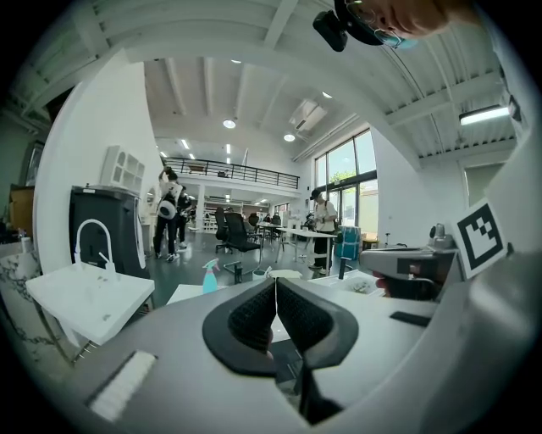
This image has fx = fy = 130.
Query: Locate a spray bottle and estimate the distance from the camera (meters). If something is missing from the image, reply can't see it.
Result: x=209, y=278, 0.57 m
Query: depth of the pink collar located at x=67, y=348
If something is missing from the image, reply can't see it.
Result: can't see it
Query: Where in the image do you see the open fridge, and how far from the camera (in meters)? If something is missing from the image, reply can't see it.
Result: can't see it
